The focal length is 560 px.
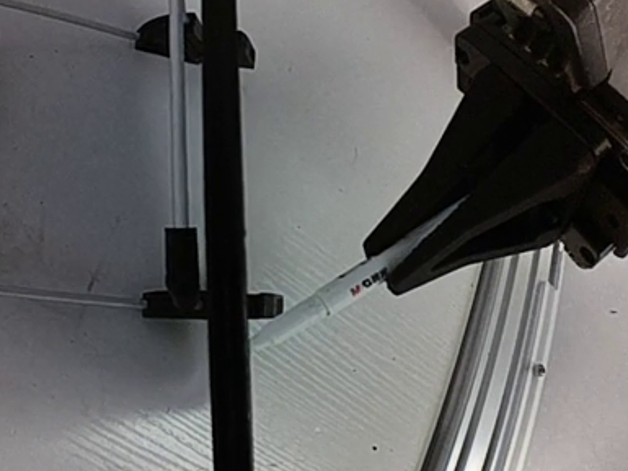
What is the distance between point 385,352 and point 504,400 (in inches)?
4.97

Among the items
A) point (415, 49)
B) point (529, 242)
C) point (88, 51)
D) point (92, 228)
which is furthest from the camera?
point (415, 49)

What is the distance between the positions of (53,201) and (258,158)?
0.130 meters

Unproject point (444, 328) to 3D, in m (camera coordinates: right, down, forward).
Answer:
(0.097, 0.068, 0.402)

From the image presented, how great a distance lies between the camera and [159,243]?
285 mm

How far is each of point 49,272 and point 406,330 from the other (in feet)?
0.777

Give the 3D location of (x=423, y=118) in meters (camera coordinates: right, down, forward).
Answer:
(0.092, -0.097, 0.450)

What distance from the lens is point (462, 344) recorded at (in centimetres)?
41.0

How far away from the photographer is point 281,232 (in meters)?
0.334

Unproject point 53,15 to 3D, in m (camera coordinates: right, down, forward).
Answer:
(-0.147, -0.127, 0.276)

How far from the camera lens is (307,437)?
309 millimetres

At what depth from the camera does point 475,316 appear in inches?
16.77

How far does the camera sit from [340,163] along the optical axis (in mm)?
378

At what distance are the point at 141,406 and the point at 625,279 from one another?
588 mm

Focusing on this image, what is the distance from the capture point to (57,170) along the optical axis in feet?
0.854

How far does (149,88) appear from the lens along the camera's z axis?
0.998 ft

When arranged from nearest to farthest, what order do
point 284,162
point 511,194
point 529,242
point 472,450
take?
1. point 511,194
2. point 529,242
3. point 284,162
4. point 472,450

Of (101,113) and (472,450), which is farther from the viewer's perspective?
(472,450)

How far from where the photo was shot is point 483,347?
410mm

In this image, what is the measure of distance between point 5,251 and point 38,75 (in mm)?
99

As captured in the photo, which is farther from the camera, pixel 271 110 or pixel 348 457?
pixel 271 110

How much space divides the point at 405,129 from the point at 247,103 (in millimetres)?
145

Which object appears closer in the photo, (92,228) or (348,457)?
(92,228)
